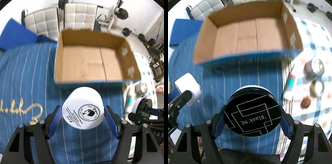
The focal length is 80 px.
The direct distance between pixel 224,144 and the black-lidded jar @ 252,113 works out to 0.356 meters.
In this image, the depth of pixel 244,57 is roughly 0.198 meters.
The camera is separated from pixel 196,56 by 0.208 meters.
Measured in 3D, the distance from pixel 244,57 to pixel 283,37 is 0.190 meters.
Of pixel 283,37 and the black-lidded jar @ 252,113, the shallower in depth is the black-lidded jar @ 252,113.
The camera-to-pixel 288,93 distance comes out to 0.228 meters.
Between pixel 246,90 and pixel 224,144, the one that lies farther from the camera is pixel 224,144.
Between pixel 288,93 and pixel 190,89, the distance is 0.258 meters.
